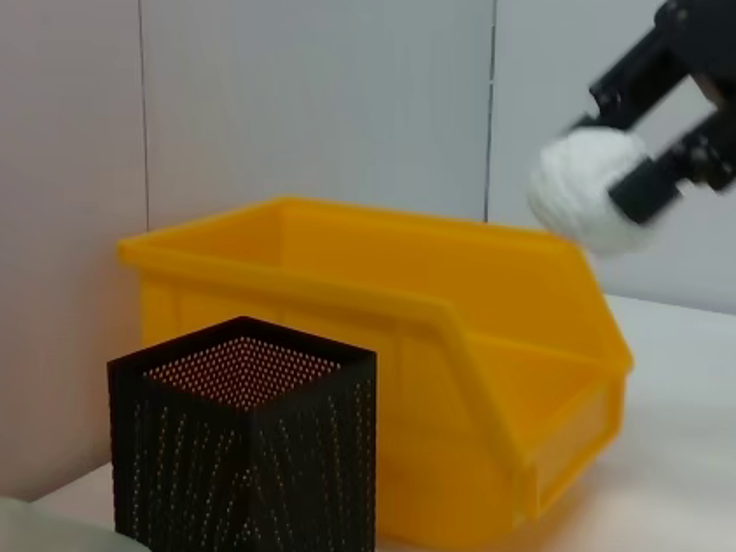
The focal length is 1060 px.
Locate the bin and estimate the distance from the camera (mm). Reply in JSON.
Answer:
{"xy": [390, 332], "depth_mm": 449}

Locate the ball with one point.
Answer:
[583,193]

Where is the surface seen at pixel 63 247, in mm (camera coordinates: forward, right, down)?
(524, -149, -14)

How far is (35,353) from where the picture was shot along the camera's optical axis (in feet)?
1.704

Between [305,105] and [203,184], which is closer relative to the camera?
[203,184]

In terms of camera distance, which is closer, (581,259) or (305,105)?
(581,259)

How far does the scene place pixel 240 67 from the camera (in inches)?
24.24

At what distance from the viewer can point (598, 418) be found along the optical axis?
0.519 metres

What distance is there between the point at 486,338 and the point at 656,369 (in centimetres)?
18.8

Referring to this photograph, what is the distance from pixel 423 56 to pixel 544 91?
0.129m

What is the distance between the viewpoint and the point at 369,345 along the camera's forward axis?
458 millimetres

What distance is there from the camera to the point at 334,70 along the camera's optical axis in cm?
69.8

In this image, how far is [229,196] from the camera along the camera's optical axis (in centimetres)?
62.7

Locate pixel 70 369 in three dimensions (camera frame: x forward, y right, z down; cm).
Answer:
(54.0, -15.0, 4.7)

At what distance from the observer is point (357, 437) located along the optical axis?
39.7 centimetres

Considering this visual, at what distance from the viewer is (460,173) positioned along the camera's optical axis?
87.2 cm

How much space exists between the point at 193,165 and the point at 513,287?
19.1cm

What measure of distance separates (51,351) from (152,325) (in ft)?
0.172

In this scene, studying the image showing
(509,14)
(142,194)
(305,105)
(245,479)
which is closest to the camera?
(245,479)
